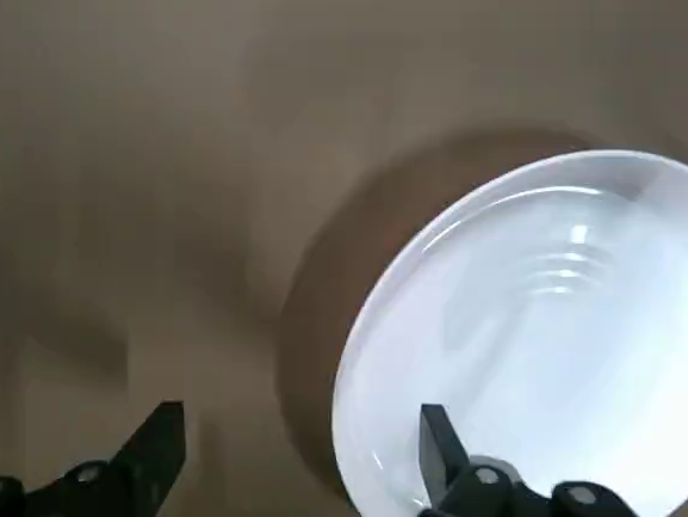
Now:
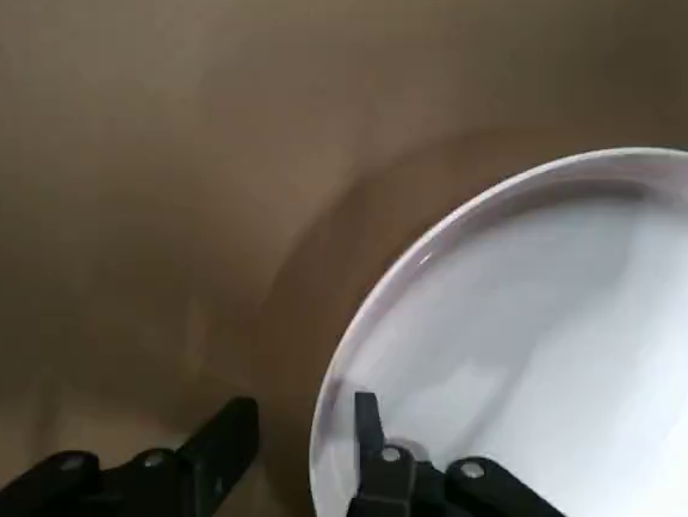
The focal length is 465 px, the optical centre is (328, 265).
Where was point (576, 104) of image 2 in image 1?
[545, 111]
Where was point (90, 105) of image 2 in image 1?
[132, 131]
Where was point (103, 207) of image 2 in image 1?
[145, 215]
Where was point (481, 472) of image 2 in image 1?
on the gripper
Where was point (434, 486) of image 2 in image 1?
on the gripper
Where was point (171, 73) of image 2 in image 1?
[198, 101]
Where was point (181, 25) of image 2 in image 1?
[206, 62]
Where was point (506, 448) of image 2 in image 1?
[497, 413]
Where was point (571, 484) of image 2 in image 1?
[557, 444]
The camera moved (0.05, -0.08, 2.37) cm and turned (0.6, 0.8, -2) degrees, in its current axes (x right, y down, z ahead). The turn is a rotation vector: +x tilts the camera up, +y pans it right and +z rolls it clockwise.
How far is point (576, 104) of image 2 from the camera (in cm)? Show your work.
Match in image 1: (545, 111)
Lens distortion: small
Without the rotation = (545, 111) rotated by (-0.6, -0.8, 2) degrees = (542, 125)
Shift in x = 542 − 576 = -34 px
Pixels from centre = 542 − 328 = 214 px
Depth = (focal length × move right − pixels from centre × move ahead) ÷ shift = (465 × 0.05 − 214 × 2.37) ÷ (-34) = (23.25 − 507.18) ÷ (-34) = -483.93 ÷ (-34) = 14.2 cm
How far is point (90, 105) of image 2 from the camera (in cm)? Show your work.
Match in image 1: (132, 131)
Lens distortion: small
Without the rotation = (132, 131) rotated by (-0.6, -0.8, 2) degrees = (130, 129)
Shift in x = 130 − 90 = 40 px
Pixels from centre = 130 − 328 = -198 px
Depth = (focal length × move right − pixels from centre × move ahead) ÷ shift = (465 × 0.05 − (-198) × 2.37) ÷ 40 = (23.25 − (-469.26)) ÷ 40 = 492.51 ÷ 40 = 12.3 cm
